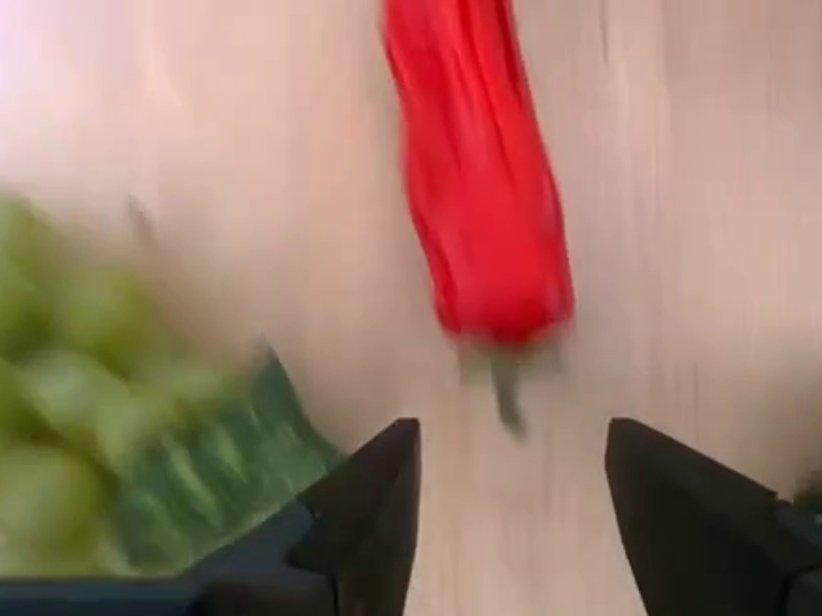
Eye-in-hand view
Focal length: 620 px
Suppose a haze effect is added that grows stronger toward the bottom of the picture; which of the chili near (477,171) or the green grapes near (10,395) looks hazier? Answer: the green grapes
If the picture were reflected across its vertical centre line, is the chili near (477,171) then to the left or right of the green grapes near (10,395)? Answer: left
Suppose the picture is drawn on a screen starting at its top row. Which shows up first, the green grapes near (10,395) or the chili near (477,171)? Answer: the chili
Once the image is turned upside down by a half-turn rotation, is the green grapes near (10,395) on the left or right of the chili near (477,171)? Answer: right
